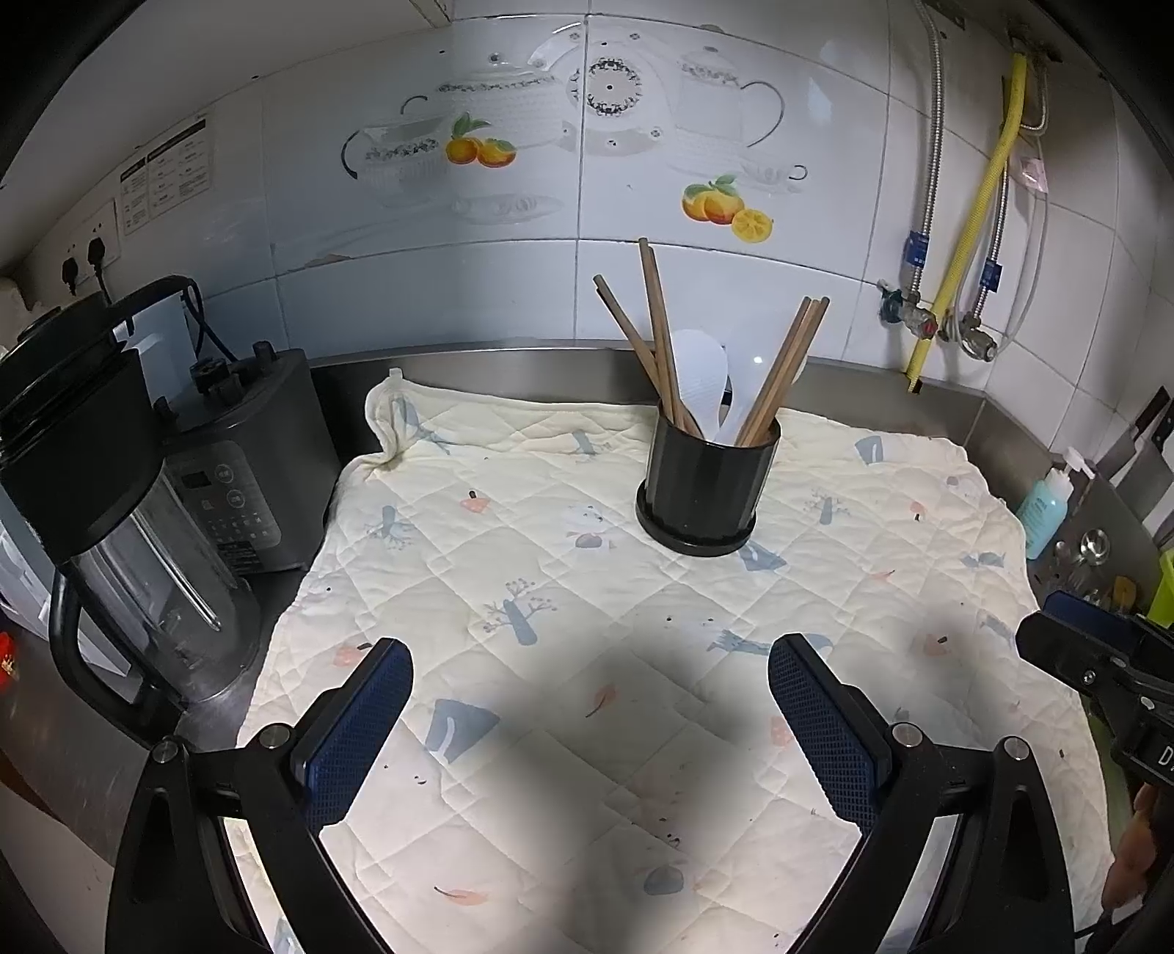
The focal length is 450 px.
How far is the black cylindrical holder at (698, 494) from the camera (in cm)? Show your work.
Physical size ≈ 9.6 cm
Opposite edges: (648, 465), (759, 495)
Apparent size = √((759 − 648)² + (495 − 465)²) = 115 px
Distance = focal length × physical size ÷ apparent size = 450 × 9.6 ÷ 115 = 37.6 cm
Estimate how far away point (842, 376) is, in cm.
46.8
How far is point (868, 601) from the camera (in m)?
0.342
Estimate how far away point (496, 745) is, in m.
0.250
